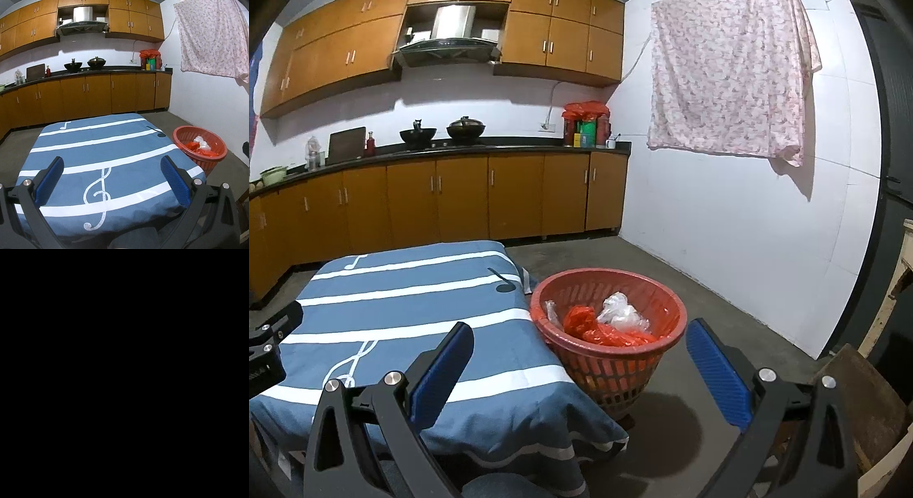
deeper object, the point at 38,76 vs the point at 176,185: The point at 38,76.
further back: the point at 36,151 or the dark counter at 94,71: The dark counter at 94,71.
sensor-to-point at 179,148 distance: 41.3 cm.
